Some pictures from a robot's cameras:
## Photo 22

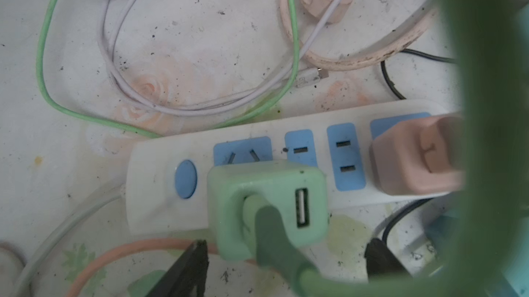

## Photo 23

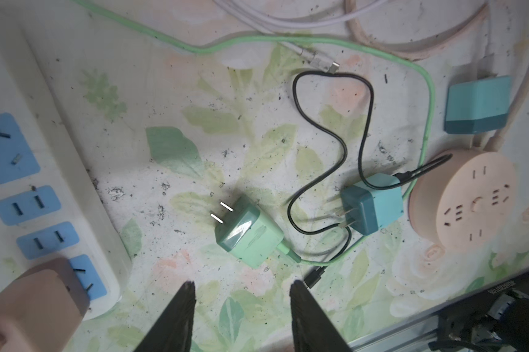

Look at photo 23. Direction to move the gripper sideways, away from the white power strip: right.
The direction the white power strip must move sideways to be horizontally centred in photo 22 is right.
